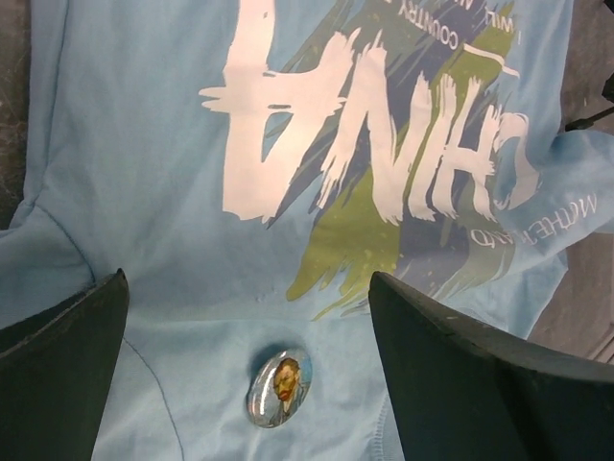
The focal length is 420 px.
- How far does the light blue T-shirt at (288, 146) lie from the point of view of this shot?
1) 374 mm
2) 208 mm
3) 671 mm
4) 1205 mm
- 2)
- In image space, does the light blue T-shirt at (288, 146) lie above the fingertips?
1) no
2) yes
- 2)
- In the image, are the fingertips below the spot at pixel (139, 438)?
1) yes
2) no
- 2)
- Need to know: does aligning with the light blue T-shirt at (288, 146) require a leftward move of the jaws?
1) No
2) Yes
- 1)
